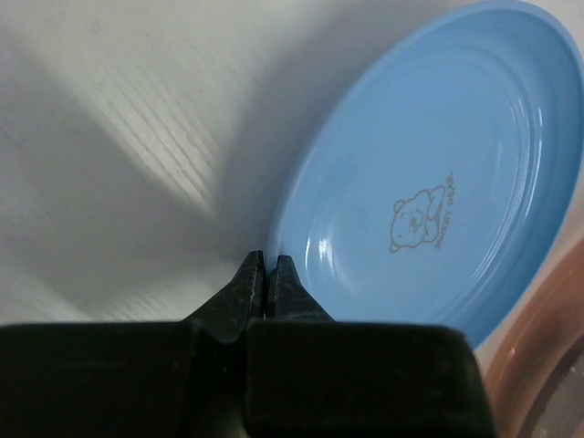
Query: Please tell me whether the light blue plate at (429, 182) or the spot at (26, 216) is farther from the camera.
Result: The more distant is the light blue plate at (429, 182).
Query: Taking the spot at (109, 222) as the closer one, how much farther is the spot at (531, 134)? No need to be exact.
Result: It's 8 centimetres deeper.
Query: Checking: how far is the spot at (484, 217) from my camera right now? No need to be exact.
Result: Its depth is about 22 centimetres.
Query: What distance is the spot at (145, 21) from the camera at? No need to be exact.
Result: Close to 11 centimetres.
